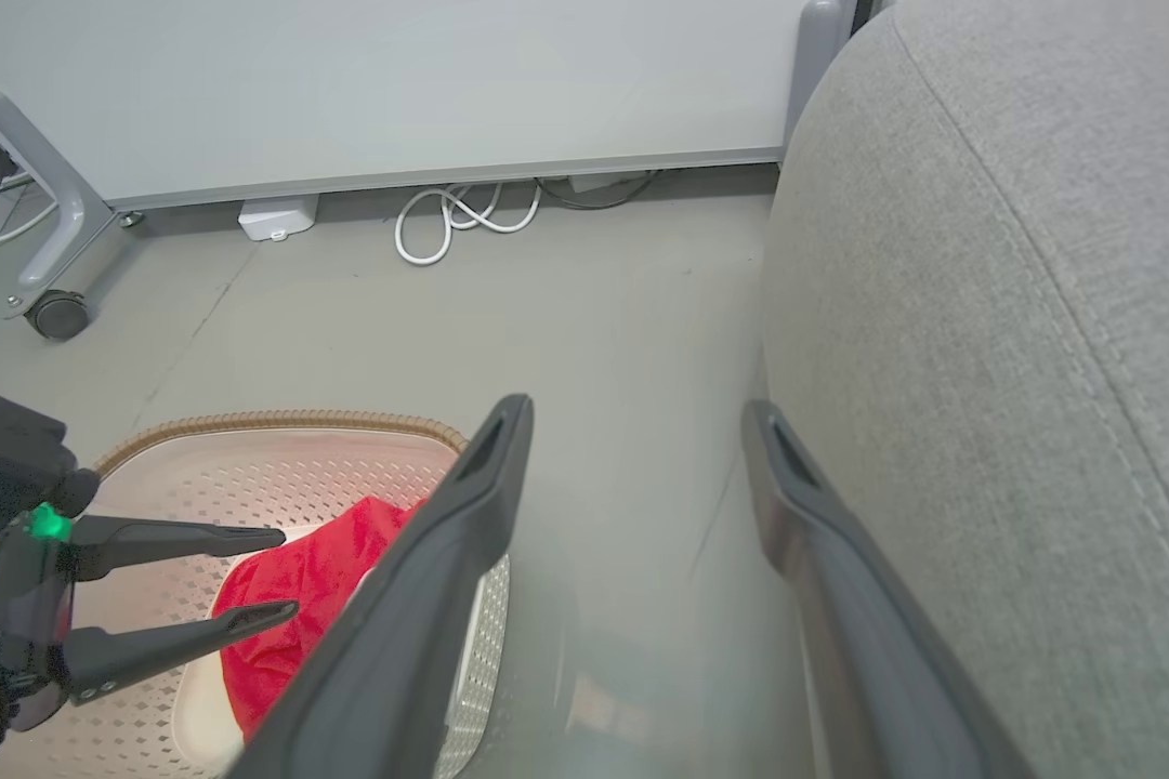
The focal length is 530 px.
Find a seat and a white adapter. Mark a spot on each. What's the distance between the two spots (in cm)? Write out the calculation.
Seat: at (1087, 325), depth ≈ 13.4 cm
White adapter: at (276, 218), depth ≈ 72.3 cm
Gap across the image ≈ 66.0 cm
Depth gap = 72.3 − 13.4 = 58.9 cm
Total distance = √(gap across the image² + depth gap²) = √(66.0² + 58.9²) = 88.5 cm
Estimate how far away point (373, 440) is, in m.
0.363
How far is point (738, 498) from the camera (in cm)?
46.8
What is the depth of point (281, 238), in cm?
73.6
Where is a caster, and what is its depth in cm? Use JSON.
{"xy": [53, 315], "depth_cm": 62.4}
